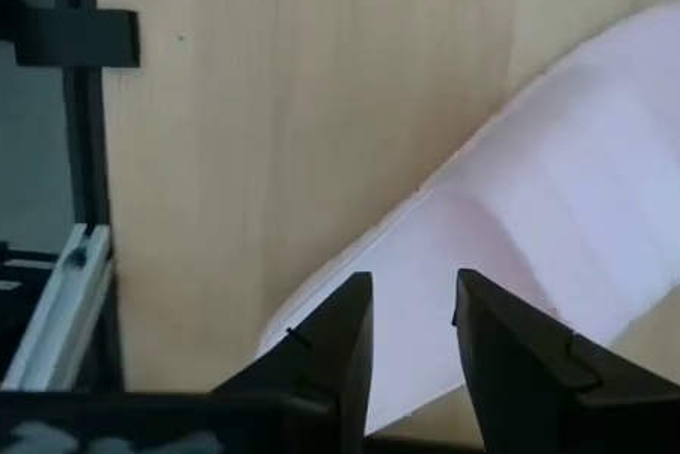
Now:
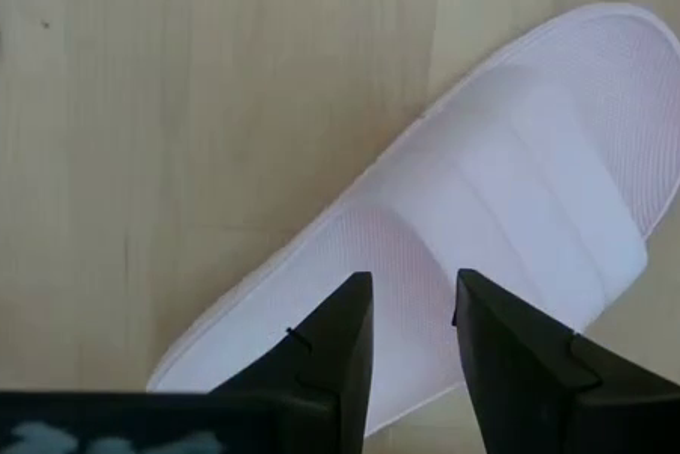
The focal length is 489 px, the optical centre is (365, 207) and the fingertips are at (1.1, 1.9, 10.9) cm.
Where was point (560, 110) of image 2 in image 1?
[635, 106]
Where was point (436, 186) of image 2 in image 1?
[515, 175]
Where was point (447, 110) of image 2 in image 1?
[522, 108]
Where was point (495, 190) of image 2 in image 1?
[570, 180]
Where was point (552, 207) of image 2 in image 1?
[626, 196]
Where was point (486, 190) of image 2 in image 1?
[562, 180]
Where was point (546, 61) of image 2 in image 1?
[620, 59]
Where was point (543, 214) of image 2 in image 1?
[617, 203]
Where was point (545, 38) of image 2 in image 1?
[620, 37]
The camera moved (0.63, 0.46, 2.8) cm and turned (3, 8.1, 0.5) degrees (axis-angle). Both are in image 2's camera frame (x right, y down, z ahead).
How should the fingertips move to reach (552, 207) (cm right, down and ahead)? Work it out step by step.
Match in image 1: (626, 196)
Lens distortion: small, but the point shifts too little to triangulate reliably
Depth ~ 17.2 cm
Right of the camera = (x - centre x) * depth / focal length = (552 - 365) * 17.2 / 489 = 6.6 cm
Down from the camera = (y - centre y) * depth / focal length = (207 - 207) * 17.2 / 489 = 0.0 cm
From the fingertips = (right, down, depth) - fingertips = (6.6, 0.0, 17.2) - (1.1, 1.9, 10.9) = (5.5, -1.9, 6.3) cm
Between the fingers? no
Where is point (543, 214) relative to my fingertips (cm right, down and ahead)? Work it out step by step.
Match in image 1: (617, 203)
Lens distortion: small, but the point shifts too little to triangulate reliably
Depth ~ 17.2 cm
Right of the camera = (x - centre x) * depth / focal length = (543 - 365) * 17.2 / 489 = 6.3 cm
Down from the camera = (y - centre y) * depth / focal length = (214 - 207) * 17.2 / 489 = 0.2 cm
From the fingertips = (right, down, depth) - fingertips = (6.3, 0.2, 17.2) - (1.1, 1.9, 10.9) = (5.2, -1.7, 6.3) cm
Between the fingers? no
